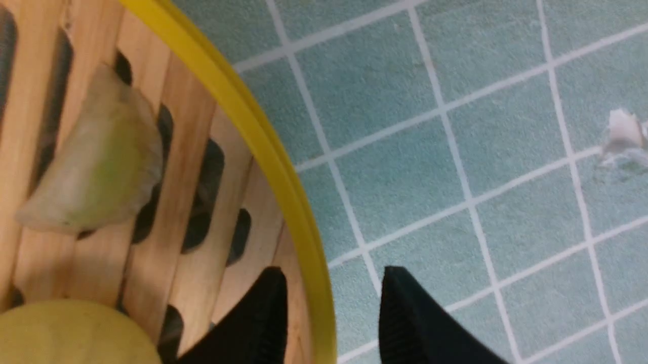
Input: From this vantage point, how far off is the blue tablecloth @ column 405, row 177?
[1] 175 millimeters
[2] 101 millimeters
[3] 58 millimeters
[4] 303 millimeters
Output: 1
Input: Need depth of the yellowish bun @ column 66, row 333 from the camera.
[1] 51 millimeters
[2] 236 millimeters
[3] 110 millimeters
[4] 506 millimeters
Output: 3
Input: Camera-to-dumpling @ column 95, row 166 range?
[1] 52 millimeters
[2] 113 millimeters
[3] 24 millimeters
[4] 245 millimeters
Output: 2
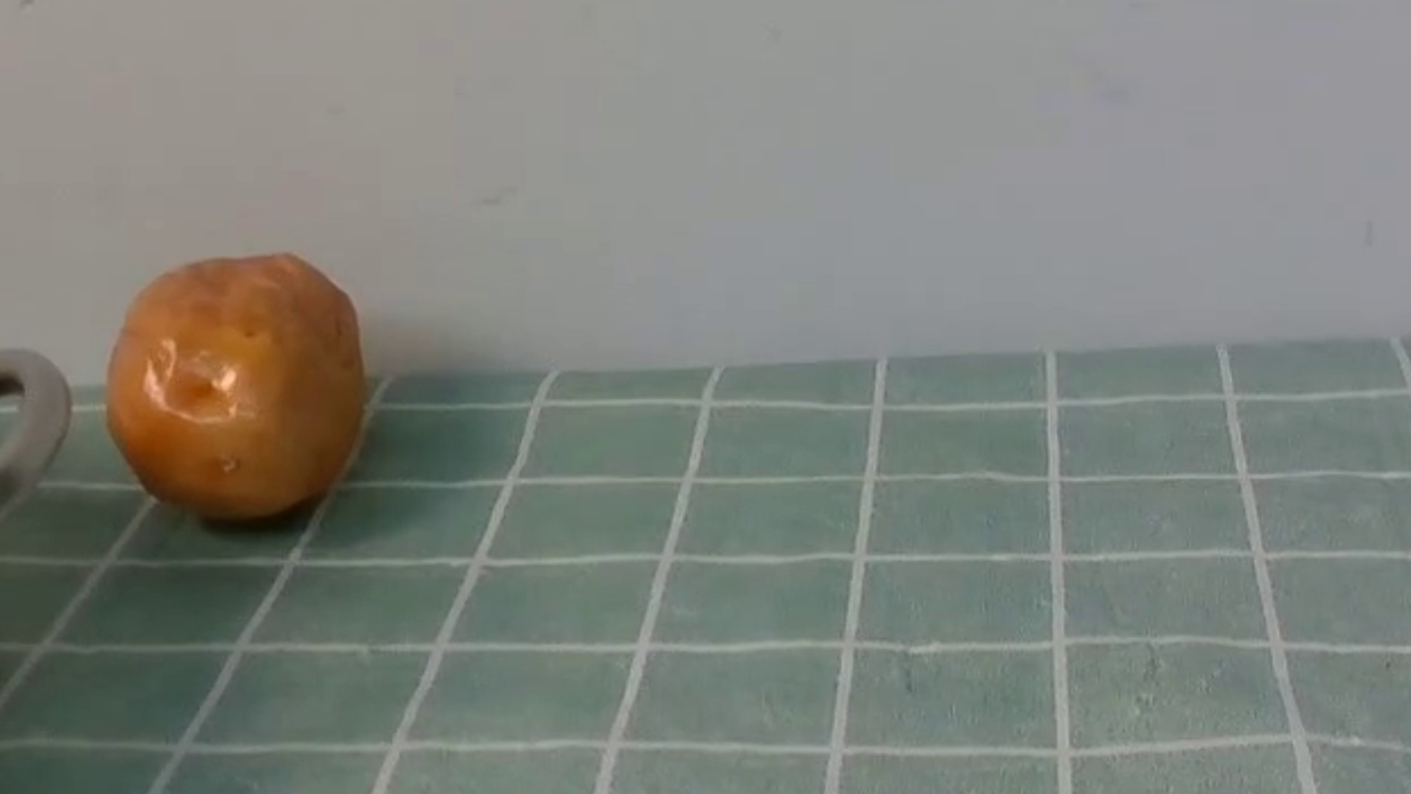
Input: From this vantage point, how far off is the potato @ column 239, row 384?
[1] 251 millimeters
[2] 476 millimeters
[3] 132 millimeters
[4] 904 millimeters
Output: 2
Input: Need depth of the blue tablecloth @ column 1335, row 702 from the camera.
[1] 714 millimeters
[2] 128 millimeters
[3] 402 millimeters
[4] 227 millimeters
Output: 3
